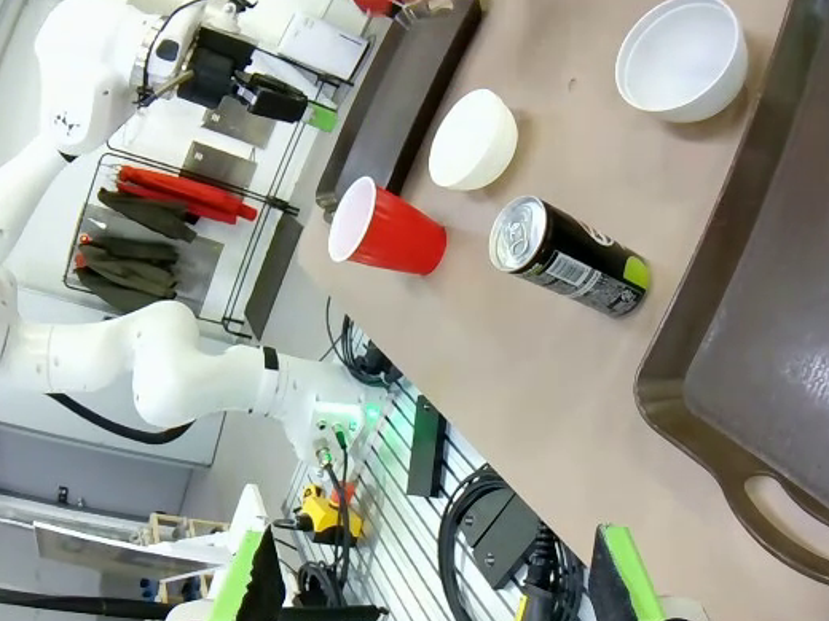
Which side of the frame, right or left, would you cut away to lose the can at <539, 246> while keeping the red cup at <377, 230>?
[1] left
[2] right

2

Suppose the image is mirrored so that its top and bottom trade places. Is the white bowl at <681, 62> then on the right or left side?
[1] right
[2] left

1

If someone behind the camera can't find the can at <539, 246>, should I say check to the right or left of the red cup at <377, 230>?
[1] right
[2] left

1

